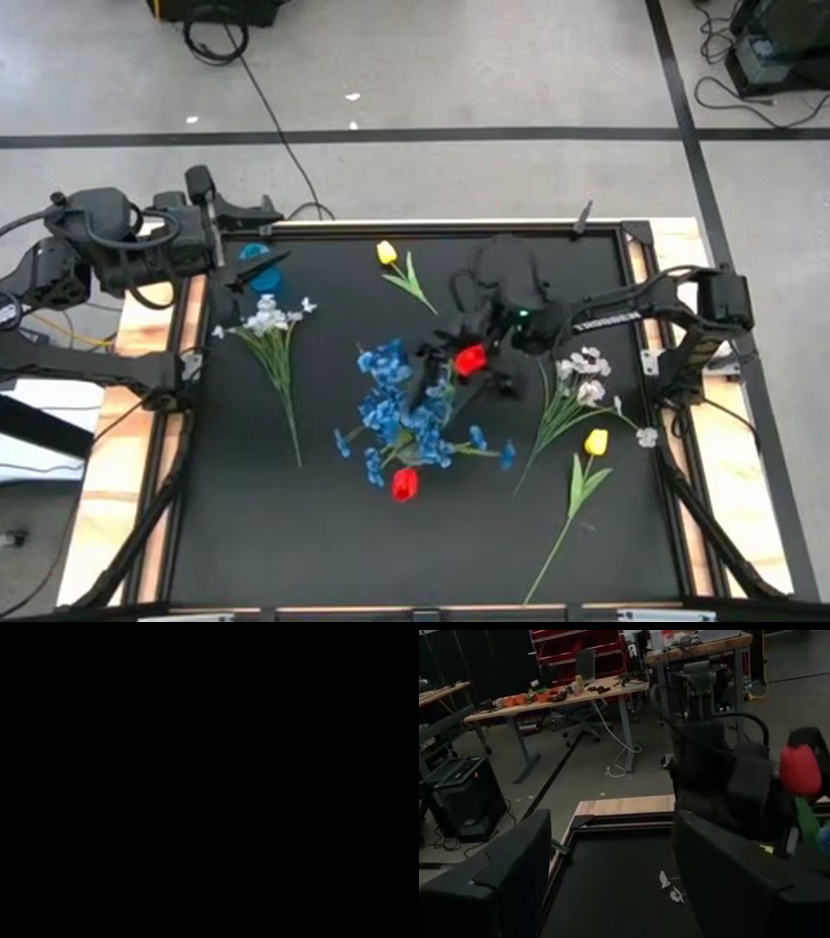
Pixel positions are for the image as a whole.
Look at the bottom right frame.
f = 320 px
Exercise: find the lateral displacement from the fingertips to the green stem at [805, 820]. Report lengths in mm.
right by 214

Moving forward 81mm along where it's aimed, does the hand stay short of the green stem at [805, 820]? True or false?
true

